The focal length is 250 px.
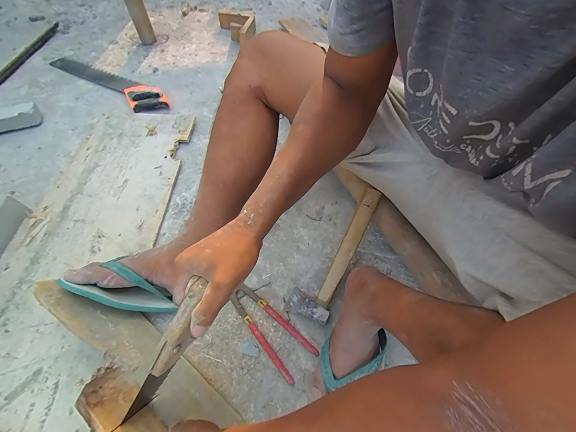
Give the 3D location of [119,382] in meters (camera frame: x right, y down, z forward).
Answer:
(-0.243, 0.239, 0.361)

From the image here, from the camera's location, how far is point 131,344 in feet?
1.39

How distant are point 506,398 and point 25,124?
3.696 ft

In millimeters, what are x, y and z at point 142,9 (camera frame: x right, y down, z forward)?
(-548, -780, 950)

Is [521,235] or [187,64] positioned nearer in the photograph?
[521,235]

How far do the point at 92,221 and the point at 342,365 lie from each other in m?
0.62

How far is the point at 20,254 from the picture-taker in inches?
20.91

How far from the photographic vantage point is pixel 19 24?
3.326 ft

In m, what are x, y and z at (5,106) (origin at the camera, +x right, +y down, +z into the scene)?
(-0.836, -0.323, 0.744)

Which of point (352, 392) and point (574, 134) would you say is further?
point (352, 392)

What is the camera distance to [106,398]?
13.15 inches

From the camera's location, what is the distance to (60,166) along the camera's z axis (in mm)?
689

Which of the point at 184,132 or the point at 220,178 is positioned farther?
the point at 184,132

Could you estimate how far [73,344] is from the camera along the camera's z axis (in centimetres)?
45.8

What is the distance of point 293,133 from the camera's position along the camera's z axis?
333 millimetres

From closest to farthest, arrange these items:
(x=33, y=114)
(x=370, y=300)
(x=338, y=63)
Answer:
(x=338, y=63) < (x=370, y=300) < (x=33, y=114)

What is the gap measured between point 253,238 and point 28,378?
1.606 ft

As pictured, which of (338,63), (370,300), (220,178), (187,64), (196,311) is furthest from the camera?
(187,64)

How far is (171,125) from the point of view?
772 mm

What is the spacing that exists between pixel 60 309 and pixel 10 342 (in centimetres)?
15.5

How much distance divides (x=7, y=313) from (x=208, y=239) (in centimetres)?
49.1

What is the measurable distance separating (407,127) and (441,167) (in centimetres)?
8.3

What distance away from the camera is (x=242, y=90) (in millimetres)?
459
